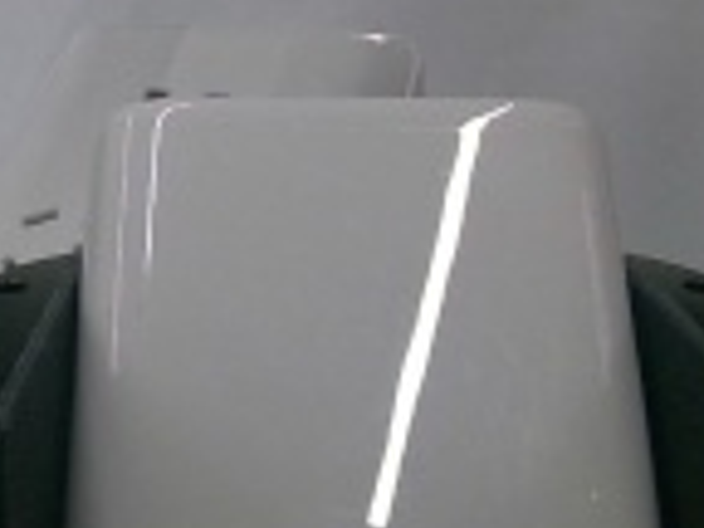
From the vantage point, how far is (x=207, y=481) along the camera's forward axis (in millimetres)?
76

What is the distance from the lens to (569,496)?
0.253 ft

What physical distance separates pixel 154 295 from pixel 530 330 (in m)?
0.029

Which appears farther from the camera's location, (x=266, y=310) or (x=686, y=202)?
(x=686, y=202)

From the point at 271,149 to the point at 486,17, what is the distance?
222 millimetres

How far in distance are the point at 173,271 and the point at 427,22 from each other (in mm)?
229

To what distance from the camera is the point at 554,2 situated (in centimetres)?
29.9

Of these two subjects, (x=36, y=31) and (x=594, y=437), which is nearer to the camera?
(x=594, y=437)

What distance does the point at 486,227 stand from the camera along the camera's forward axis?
0.086 metres

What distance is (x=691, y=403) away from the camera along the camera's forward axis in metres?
0.079

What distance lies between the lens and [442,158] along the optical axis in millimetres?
89

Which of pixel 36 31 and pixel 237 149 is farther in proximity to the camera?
pixel 36 31

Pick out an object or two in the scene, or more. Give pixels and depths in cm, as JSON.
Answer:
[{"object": "charger", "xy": [364, 388], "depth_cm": 7.9}]

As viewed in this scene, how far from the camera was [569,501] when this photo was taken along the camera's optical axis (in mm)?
77

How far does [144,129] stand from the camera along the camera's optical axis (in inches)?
3.48

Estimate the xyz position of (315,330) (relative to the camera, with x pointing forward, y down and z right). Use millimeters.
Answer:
(81, 5, -3)

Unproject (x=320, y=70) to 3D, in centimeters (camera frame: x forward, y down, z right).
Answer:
(25.6, -4.6, -0.8)
